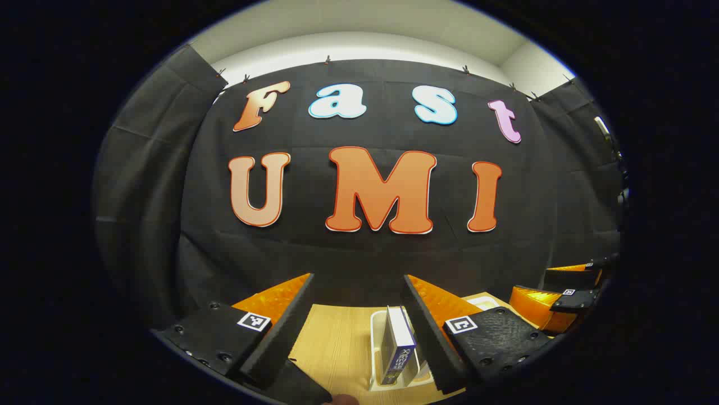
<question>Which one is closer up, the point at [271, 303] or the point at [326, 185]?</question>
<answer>the point at [271, 303]</answer>
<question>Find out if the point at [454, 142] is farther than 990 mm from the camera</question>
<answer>no</answer>
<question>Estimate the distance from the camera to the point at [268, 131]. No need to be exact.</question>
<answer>654 mm</answer>
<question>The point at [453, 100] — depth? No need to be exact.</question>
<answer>557 mm</answer>
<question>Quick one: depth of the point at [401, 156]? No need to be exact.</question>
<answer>612 mm</answer>
